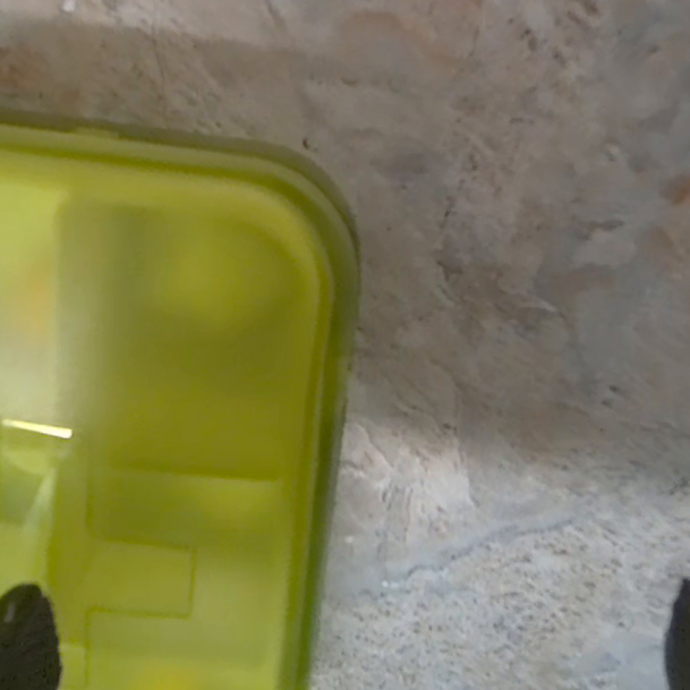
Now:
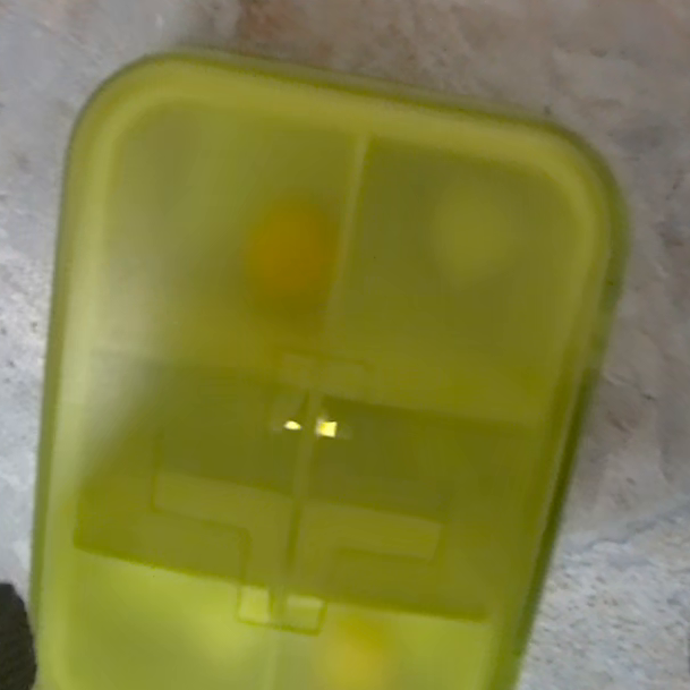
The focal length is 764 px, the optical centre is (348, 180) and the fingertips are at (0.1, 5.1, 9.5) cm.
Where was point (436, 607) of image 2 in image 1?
[217, 650]
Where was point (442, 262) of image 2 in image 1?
[171, 315]
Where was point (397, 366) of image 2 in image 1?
[142, 419]
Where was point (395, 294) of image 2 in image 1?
[130, 348]
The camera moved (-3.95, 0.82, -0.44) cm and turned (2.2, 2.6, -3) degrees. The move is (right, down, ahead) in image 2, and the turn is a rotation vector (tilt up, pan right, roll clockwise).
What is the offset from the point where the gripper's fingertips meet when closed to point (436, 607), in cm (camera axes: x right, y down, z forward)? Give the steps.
In image 1: (217, 650)
Lens distortion: small
With the camera's turn undone = (217, 650) rotated by (-2.2, -2.6, 3) degrees = (151, 688)
Parallax in x = 151 - 436 = -285 px
Pixels from centre = 151 - 348 = -197 px
Depth = (focal length * move right - pixels from centre * move ahead) / parallax = (764 * (-3.95) - (-197) * (-0.44)) / (-285) = (-3017.8 - 86.68) / (-285) = -3104.48 / (-285) = 10.9 cm
Right of the camera ≈ 1.3 cm
Down from the camera ≈ 5.7 cm
From the fingertips = (right, down, depth) - fingertips = (1.3, 5.7, 10.9) - (0.1, 5.1, 9.5) = (1.2, 0.6, 1.4) cm
Between the fingers? maybe
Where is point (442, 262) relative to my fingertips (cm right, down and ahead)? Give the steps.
In image 1: (171, 315)
Lens distortion: small
With the camera's turn undone = (171, 315) rotated by (-2.2, -2.6, 3) degrees = (125, 337)
Parallax in x = 125 - 442 = -317 px
Pixels from centre = 125 - 348 = -223 px
Depth = (focal length * move right - pixels from centre * move ahead) / parallax = (764 * (-3.95) - (-223) * (-0.44)) / (-317) = (-3017.8 - 98.12) / (-317) = -3115.92 / (-317) = 9.8 cm
Right of the camera = (x - centre x) * depth / focal length = (442 - 348) * 9.8 / 764 = 1.2 cm
Down from the camera = (y - centre y) * depth / focal length = (262 - 180) * 9.8 / 764 = 1.1 cm
From the fingertips = (right, down, depth) - fingertips = (1.2, 1.1, 9.8) - (0.1, 5.1, 9.5) = (1.1, -4.0, 0.3) cm
Between the fingers? no
